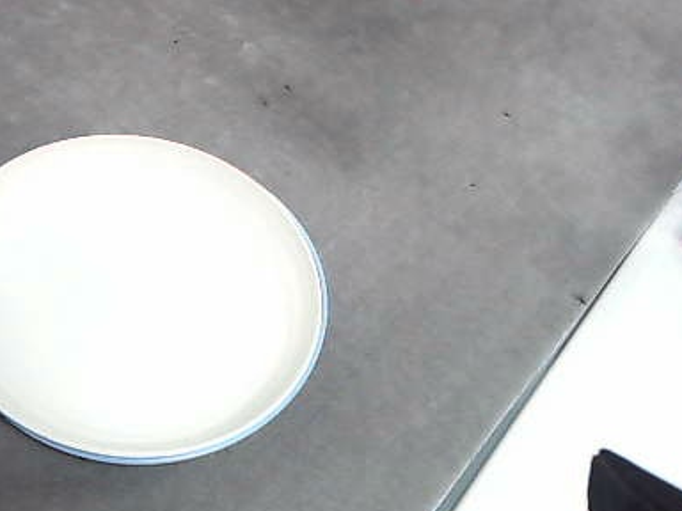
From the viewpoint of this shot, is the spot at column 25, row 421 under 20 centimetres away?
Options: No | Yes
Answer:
No
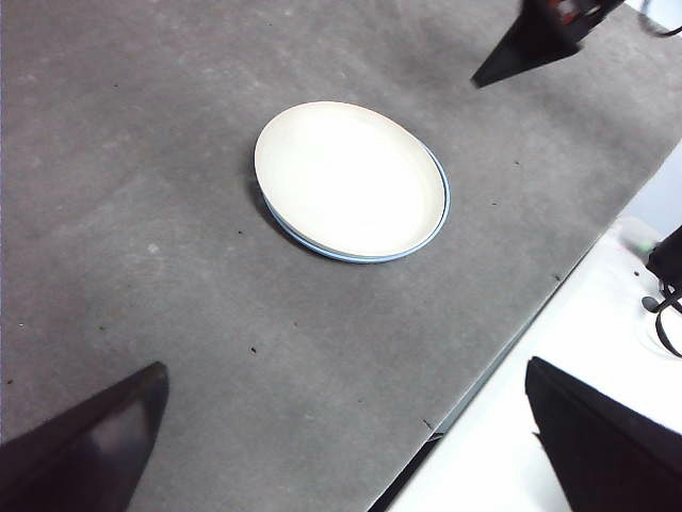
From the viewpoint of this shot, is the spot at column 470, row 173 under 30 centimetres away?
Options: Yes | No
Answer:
No
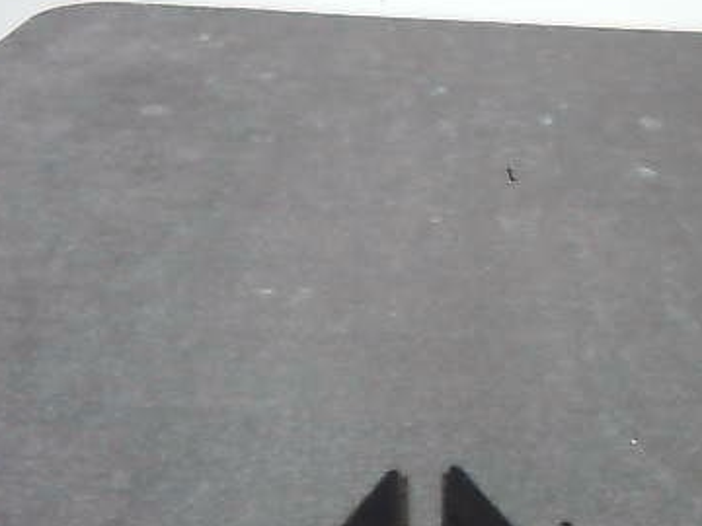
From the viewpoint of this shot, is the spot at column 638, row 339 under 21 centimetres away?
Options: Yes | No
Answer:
No
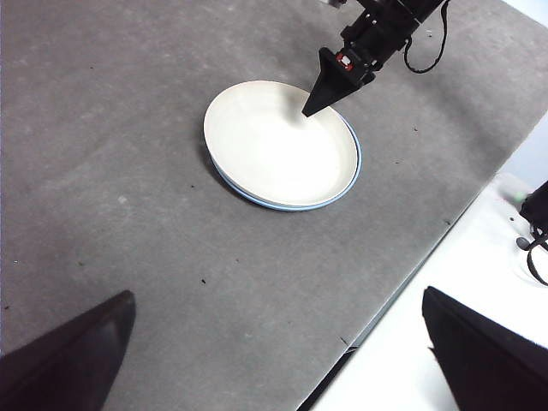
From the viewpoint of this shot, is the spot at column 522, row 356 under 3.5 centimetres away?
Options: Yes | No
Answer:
No
